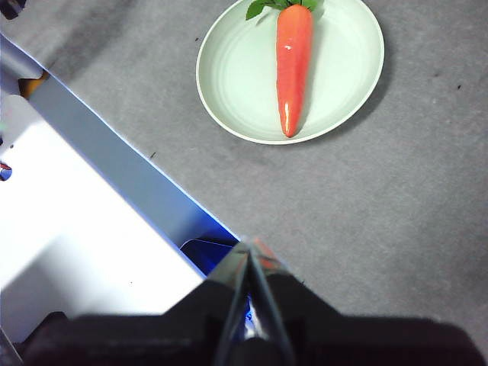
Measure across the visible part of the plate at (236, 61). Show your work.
Real size ≈ 19.5 cm
Edge pixels: (196, 72), (380, 72)
Size in pixels = 380 - 196 = 184 px
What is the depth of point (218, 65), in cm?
40.8
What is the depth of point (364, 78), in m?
0.352
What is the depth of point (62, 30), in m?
0.487
